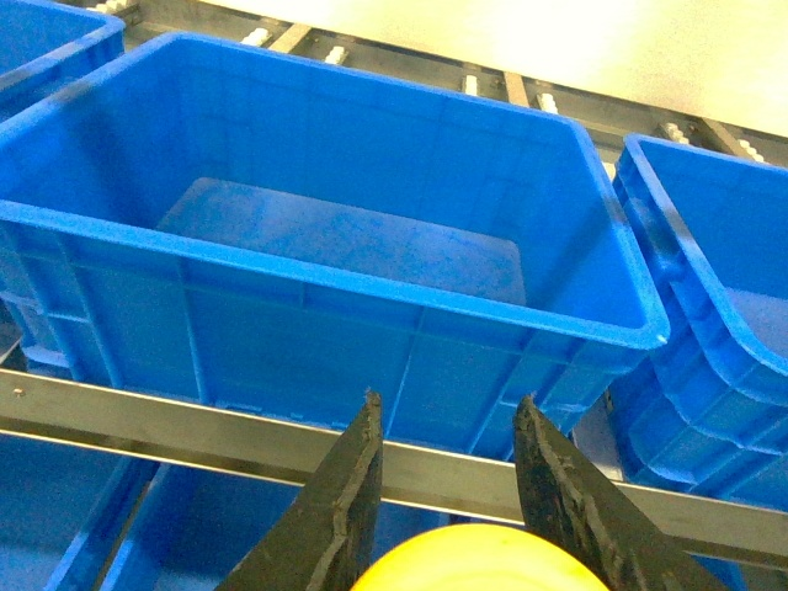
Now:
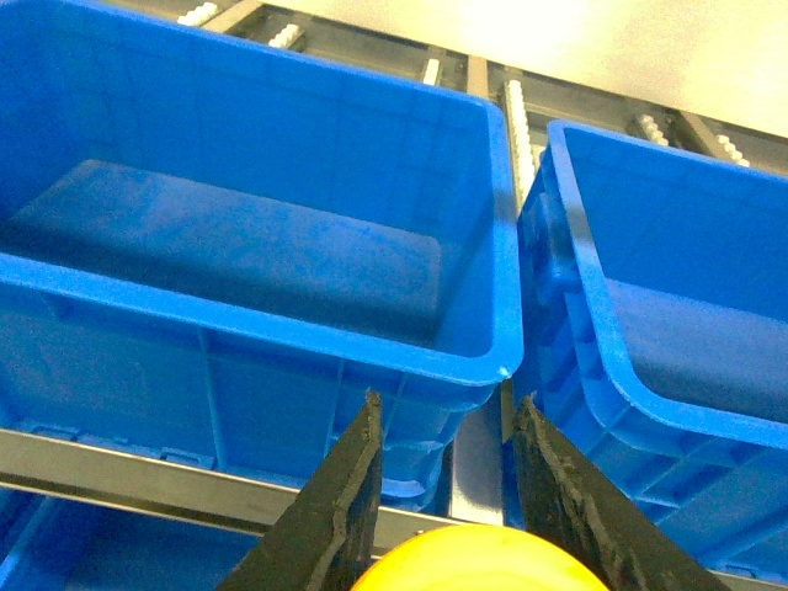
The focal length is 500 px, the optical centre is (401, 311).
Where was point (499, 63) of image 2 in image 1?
[531, 77]
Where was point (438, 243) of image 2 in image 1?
[517, 246]
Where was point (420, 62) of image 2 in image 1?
[458, 78]
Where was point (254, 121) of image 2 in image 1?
[358, 140]
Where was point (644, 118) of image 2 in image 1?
[669, 126]
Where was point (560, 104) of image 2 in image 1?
[589, 114]
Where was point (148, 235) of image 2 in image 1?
[266, 243]
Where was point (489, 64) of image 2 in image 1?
[523, 79]
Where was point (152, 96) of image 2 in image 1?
[267, 120]
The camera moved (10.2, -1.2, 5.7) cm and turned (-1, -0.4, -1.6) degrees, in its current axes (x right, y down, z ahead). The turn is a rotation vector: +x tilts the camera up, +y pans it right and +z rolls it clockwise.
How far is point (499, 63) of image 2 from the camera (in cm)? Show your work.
Match in image 1: (531, 77)
Lens distortion: small
Corrected for the turn = (531, 77) rotated by (1, 0.4, 1.6) degrees = (543, 70)
Shift in x = 543 - 499 = 44 px
Pixels from centre = 543 - 401 = 142 px
Depth = (focal length * move right - pixels from centre * move ahead) / shift = (500 * 10.2 - 142 * 5.7) / 44 = (5100 - 809.4) / 44 = 4290.6 / 44 = 97.5 cm
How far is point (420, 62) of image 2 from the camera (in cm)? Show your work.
Match in image 1: (458, 78)
Lens distortion: small
Corrected for the turn = (458, 78) rotated by (1, 0.4, 1.6) degrees = (469, 69)
Shift in x = 469 - 420 = 49 px
Pixels from centre = 469 - 401 = 68 px
Depth = (focal length * move right - pixels from centre * move ahead) / shift = (500 * 10.2 - 68 * 5.7) / 49 = (5100 - 387.6) / 49 = 4712.4 / 49 = 96.2 cm
